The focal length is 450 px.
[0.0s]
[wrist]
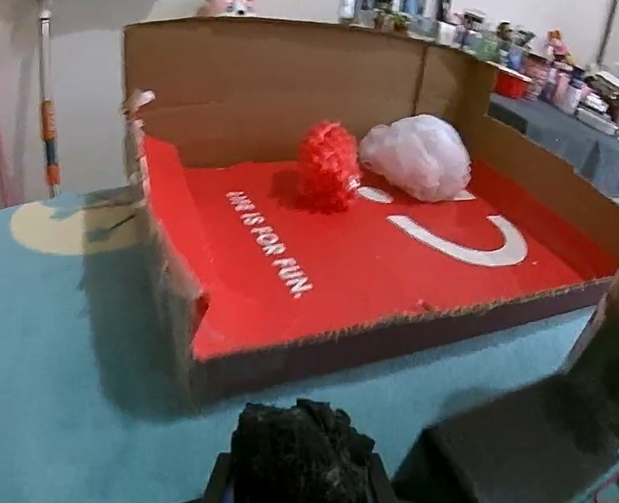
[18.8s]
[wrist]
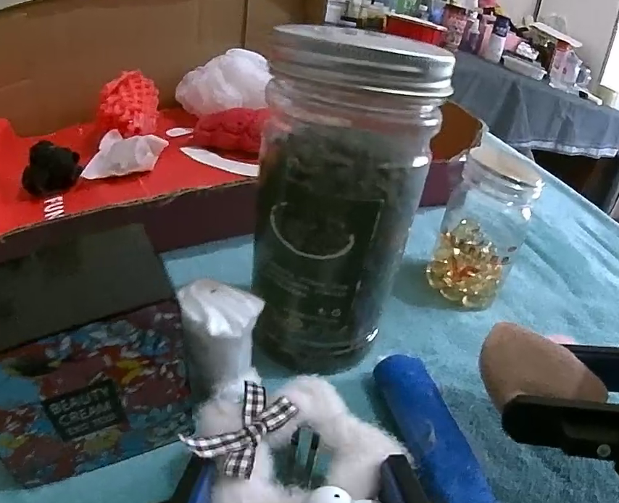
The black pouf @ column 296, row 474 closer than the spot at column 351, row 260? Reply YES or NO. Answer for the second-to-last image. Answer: YES
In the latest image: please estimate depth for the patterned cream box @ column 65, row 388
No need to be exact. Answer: 102 mm
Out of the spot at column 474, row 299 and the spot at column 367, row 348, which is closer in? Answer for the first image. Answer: the spot at column 367, row 348
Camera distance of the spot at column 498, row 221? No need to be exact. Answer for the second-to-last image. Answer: 397 mm
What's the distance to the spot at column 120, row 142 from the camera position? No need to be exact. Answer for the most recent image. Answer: 297 mm
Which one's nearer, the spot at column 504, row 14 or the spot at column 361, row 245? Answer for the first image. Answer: the spot at column 361, row 245
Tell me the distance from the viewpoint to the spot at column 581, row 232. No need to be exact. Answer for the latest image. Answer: 347 mm
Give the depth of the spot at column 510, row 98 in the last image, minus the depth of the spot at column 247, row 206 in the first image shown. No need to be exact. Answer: 617 mm
